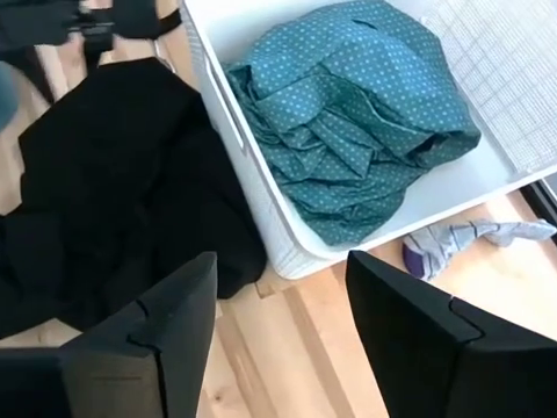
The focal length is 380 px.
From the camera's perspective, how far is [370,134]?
420 millimetres

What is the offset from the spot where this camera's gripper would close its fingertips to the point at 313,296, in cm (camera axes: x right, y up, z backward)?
(3.5, -7.9, -31.2)

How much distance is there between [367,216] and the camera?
438 mm

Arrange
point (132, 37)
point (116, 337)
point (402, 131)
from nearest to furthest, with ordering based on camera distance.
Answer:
point (116, 337), point (132, 37), point (402, 131)

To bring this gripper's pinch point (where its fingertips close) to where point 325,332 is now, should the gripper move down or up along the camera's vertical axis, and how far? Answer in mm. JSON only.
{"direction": "down", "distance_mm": 115}

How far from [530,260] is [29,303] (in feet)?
1.784

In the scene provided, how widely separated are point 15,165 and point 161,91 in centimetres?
20.0

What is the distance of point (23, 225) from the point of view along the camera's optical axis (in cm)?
36.2

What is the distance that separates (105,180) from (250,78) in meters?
0.192

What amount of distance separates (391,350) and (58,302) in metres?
0.331

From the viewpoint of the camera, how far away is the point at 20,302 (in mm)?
323

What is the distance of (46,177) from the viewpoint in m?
0.404

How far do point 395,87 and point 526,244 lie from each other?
260 millimetres

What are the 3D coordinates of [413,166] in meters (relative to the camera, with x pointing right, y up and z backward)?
(0.156, 0.049, -0.448)

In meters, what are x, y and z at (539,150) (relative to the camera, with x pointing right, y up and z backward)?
(0.305, 0.069, -0.457)

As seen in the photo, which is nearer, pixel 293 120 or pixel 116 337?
pixel 116 337

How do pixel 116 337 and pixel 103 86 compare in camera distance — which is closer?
pixel 116 337

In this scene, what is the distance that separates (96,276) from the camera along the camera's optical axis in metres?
0.340

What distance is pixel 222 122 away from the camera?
1.159 ft

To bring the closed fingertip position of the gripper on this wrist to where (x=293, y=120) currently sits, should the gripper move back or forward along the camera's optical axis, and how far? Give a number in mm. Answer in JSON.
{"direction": "forward", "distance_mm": 270}

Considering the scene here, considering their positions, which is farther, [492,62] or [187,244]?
[492,62]

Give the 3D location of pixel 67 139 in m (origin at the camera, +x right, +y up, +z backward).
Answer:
(-0.236, 0.077, -0.405)

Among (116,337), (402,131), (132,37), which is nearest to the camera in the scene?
(116,337)

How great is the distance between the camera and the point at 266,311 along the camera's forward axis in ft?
1.345

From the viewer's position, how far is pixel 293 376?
39.0 centimetres

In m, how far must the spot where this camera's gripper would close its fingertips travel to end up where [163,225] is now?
0.278

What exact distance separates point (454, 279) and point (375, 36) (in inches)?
11.17
